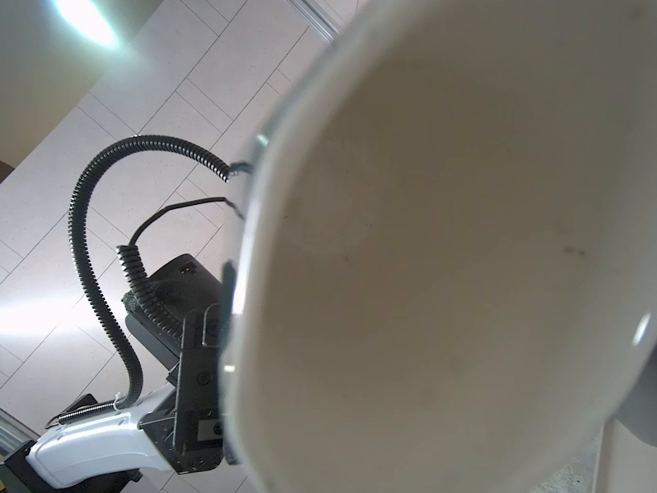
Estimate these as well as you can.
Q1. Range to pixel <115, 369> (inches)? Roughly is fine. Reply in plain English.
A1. 29 inches or so.

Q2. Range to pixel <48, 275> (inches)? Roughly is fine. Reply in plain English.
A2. 29 inches or so.

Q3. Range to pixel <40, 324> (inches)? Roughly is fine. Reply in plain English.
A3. 29 inches or so.

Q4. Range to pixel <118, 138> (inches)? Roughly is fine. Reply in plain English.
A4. 30 inches or so.

